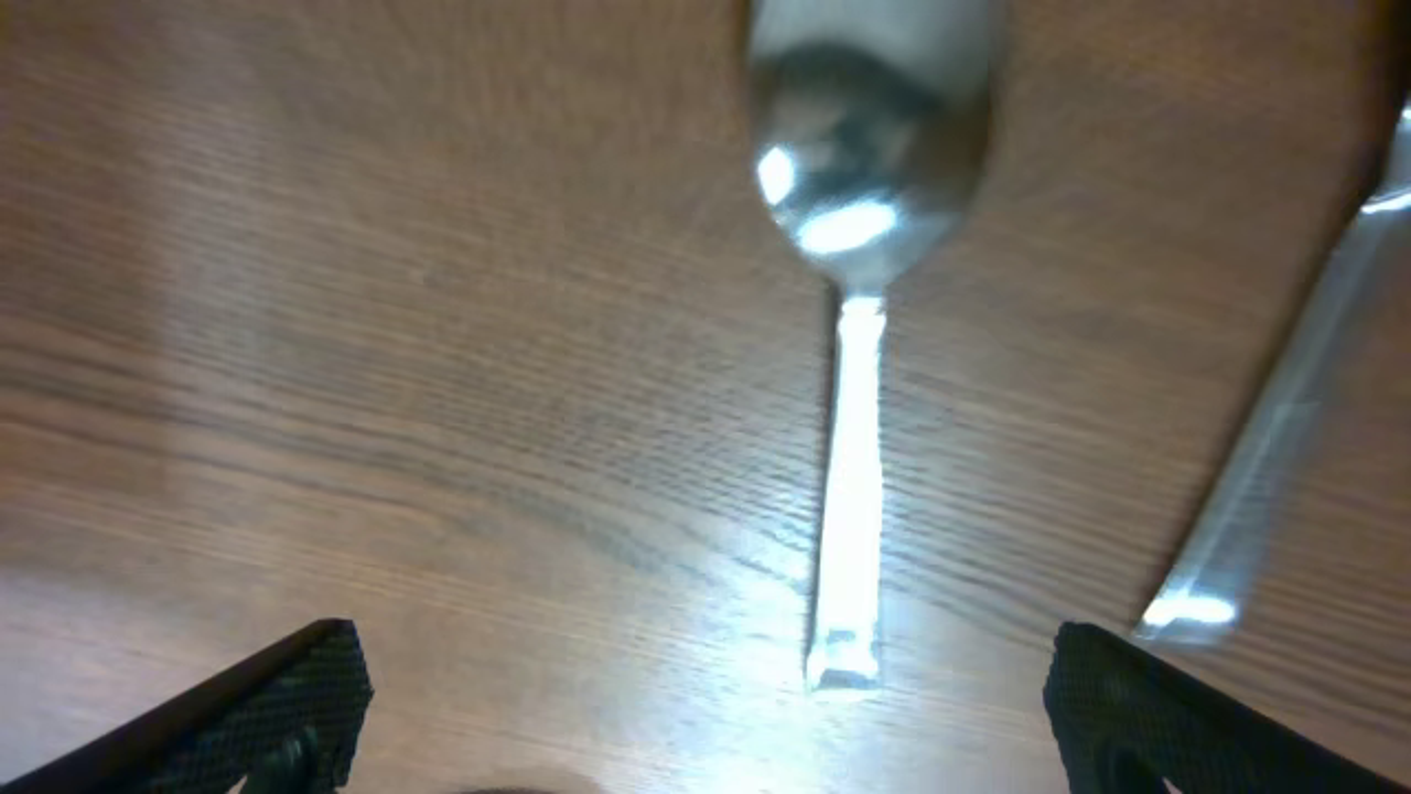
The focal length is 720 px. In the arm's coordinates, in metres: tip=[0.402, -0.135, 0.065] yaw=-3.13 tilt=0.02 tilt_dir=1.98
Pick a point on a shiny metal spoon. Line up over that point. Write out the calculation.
Shiny metal spoon: pixel (869, 67)
Spot straight below the gripper: (697, 412)
Error right in the image ≈ 0.030 m
Error up in the image ≈ 0.070 m
Image right, in the arm's axes = (cos(yaw), sin(yaw)) = (cos(-3.13), sin(-3.13)) = (-1.000, -0.012)
Image up, in the arm's axes = (-sin(yaw), cos(yaw)) = (0.012, -1.000)
Move = error right × image right + error up × image up = 0.030 × (-1.000, -0.012) + 0.070 × (0.012, -1.000) = (-0.029, -0.070) m
Target = tip + move = (0.402, -0.135) + (-0.029, -0.070) = (0.373, -0.205) m
Length of the move = √((-0.029)² + (-0.070)²) = 0.076 m
Already lined up (within 0.02 m)? 0.076 ≥ 0.02, so no
